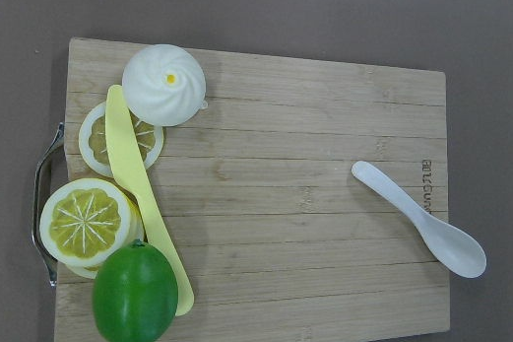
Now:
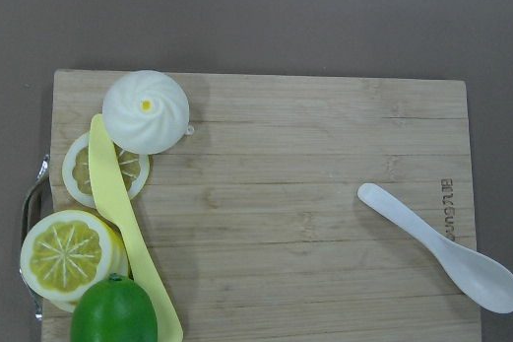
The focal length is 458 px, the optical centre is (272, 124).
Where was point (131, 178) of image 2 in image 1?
[146, 149]
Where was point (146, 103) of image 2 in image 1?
[170, 77]
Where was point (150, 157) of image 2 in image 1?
[164, 129]
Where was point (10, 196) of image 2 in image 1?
[19, 163]
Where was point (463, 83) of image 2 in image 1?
[443, 74]
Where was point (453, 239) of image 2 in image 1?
[430, 213]
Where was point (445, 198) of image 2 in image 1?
[425, 177]
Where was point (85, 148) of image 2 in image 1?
[101, 117]
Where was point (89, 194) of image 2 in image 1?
[105, 163]
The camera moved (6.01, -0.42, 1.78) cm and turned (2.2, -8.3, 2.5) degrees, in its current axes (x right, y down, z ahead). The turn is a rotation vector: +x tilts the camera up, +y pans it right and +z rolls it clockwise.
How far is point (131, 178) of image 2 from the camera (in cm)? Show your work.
Match in image 1: (146, 149)
Lens distortion: small
Without the rotation = (146, 149) rotated by (-2.2, 8.3, -2.5) degrees = (216, 170)
Shift in x = 216 - 131 = 85 px
Pixels from centre = 216 - 272 = -56 px
Depth = (focal length * move right - pixels from centre * move ahead) / shift = (458 * 6.01 - (-56) * 1.78) / 85 = (2752.58 - (-99.68)) / 85 = 2852.26 / 85 = 33.6 cm
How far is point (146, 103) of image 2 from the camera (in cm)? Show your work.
Match in image 1: (170, 77)
Lens distortion: small
Without the rotation = (170, 77) rotated by (-2.2, 8.3, -2.5) degrees = (237, 99)
Shift in x = 237 - 146 = 91 px
Pixels from centre = 237 - 272 = -35 px
Depth = (focal length * move right - pixels from centre * move ahead) / shift = (458 * 6.01 - (-35) * 1.78) / 91 = (2752.58 - (-62.3)) / 91 = 2814.88 / 91 = 30.9 cm
